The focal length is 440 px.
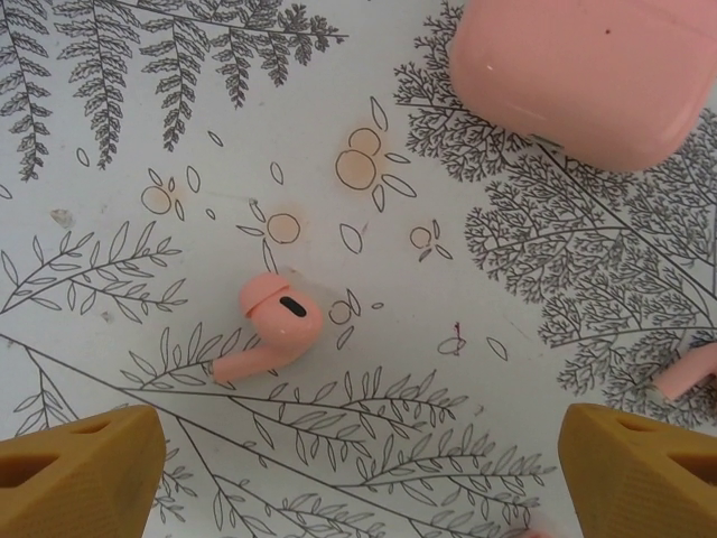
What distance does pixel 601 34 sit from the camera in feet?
0.32

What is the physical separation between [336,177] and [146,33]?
6.3 cm

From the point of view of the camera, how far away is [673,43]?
0.10 metres

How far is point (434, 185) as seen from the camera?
11.6cm

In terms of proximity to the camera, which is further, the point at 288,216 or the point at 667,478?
the point at 288,216

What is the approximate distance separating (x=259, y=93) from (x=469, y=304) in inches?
3.07

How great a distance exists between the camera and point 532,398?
0.382 feet

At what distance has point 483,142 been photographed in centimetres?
11.6

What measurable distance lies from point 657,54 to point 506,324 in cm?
7.0

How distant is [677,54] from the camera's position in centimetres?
9.7

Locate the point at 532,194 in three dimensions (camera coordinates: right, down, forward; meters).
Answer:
(0.046, -0.019, 0.116)

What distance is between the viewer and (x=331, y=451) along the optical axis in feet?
0.38

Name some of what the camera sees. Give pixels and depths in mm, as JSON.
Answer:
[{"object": "loose pink earbud", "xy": [275, 325], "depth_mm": 103}, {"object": "floral-patterned counter", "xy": [168, 135], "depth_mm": 115}, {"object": "pink stub", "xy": [689, 372], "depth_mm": 111}, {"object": "closed pink case", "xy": [583, 73], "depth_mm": 96}]

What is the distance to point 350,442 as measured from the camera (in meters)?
0.12

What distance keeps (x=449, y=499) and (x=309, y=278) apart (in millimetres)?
69

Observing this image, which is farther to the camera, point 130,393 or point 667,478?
point 130,393

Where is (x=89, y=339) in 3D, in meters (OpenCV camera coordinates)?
(-0.071, 0.019, 0.115)
